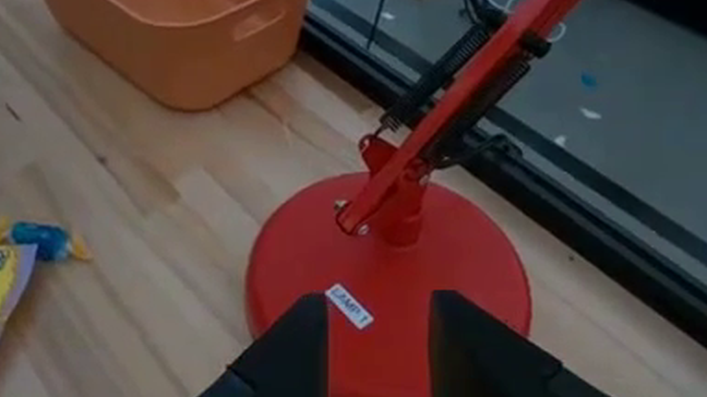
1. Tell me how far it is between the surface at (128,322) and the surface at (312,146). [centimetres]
16.4 centimetres
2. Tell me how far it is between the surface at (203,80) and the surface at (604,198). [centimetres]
140.0 centimetres
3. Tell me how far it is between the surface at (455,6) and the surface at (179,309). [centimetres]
202.7 centimetres
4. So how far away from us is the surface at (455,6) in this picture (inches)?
84.5 inches
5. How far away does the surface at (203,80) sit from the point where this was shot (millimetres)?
382 millimetres
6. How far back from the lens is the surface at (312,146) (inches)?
15.6 inches
